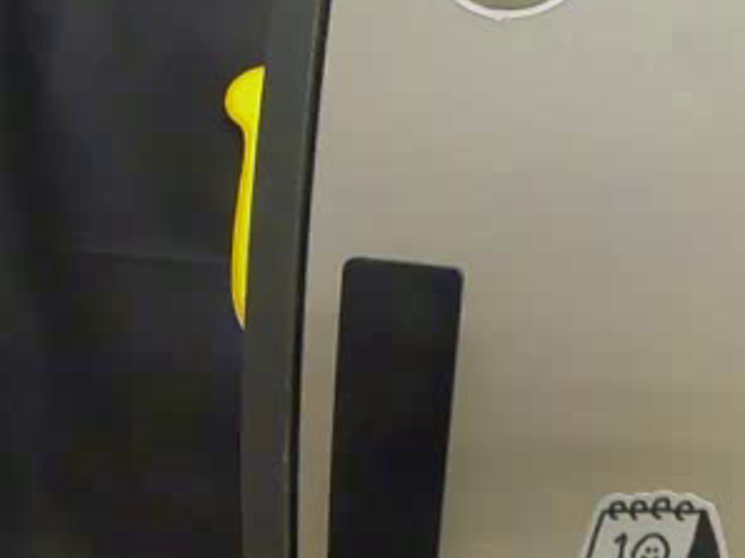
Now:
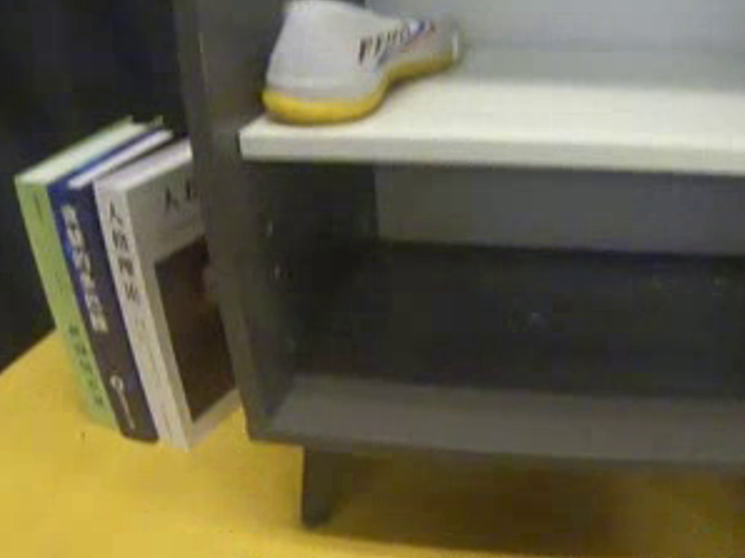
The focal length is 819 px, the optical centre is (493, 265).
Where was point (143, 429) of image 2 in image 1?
out of view
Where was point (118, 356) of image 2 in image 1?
out of view
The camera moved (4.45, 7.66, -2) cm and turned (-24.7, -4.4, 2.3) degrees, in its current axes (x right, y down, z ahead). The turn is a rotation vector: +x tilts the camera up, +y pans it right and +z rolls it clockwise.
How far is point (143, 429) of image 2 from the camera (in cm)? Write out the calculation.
In image 1: out of view, so can't triangulate
Estimated depth ≈ 39.3 cm
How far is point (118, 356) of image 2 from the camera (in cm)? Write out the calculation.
In image 1: out of view, so can't triangulate
Estimated depth ≈ 37.6 cm
